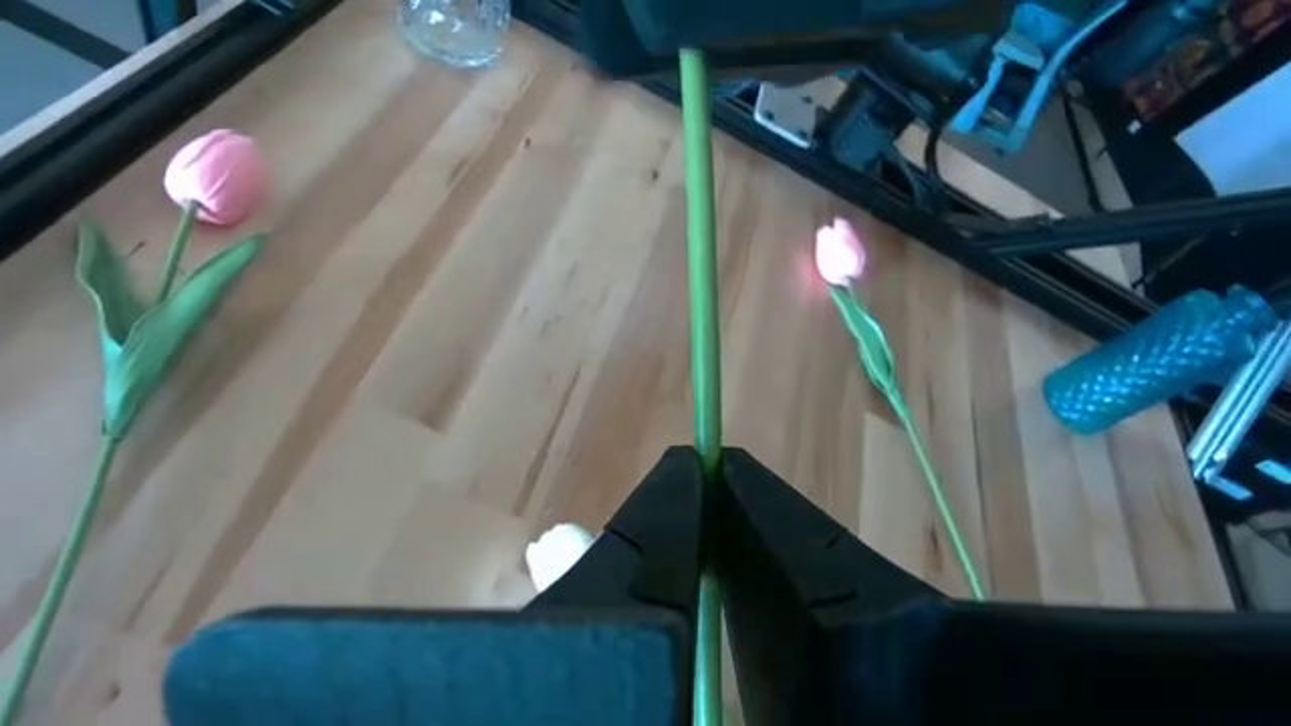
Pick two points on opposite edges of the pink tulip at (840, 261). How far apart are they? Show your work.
Physical size ≈ 4.8 cm
Edges: (840, 218), (840, 285)
Size in pixels = 285 - 218 = 67 px
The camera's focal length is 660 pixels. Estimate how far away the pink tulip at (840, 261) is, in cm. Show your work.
Depth = focal length × physical size / size in pixels = 660 × 4.8 / 67 = 47.3 cm
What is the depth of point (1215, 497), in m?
0.524
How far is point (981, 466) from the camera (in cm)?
43.0
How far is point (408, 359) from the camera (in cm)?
30.6
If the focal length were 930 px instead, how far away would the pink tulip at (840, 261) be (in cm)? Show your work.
Depth = focal length × physical size / size in pixels = 930 × 4.8 / 67 = 66.6 cm
